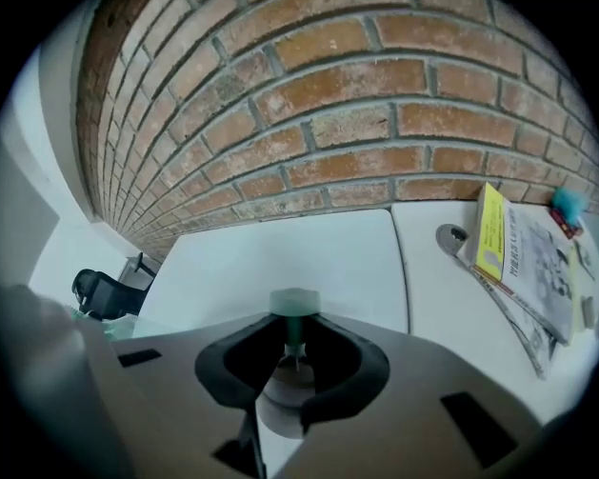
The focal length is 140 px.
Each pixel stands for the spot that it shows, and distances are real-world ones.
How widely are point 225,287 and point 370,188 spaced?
351 millimetres

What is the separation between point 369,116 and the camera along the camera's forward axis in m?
0.146

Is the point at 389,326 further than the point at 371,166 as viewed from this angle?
No

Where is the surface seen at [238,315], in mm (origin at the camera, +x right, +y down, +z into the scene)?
(-111, 140, 232)

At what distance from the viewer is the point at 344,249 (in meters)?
0.239

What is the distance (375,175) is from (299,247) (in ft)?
0.613

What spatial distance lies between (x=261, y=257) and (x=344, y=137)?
26.4 cm

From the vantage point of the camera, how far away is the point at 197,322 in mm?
249

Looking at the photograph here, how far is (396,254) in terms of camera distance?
0.198 metres

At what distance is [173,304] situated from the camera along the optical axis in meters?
0.308

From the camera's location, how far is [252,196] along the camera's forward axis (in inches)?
12.08

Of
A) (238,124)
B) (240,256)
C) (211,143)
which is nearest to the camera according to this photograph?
(238,124)

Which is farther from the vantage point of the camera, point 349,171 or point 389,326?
point 349,171

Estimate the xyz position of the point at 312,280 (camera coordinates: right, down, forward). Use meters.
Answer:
(0.022, 0.067, 0.227)

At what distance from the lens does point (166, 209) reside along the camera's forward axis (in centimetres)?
41.9

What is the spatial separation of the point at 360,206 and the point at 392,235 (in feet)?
0.283

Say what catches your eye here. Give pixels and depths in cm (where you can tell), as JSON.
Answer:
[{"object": "brick wall", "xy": [357, 119], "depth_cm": 15.4}, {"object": "yellow booklet", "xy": [529, 257]}]

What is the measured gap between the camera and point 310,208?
0.993ft
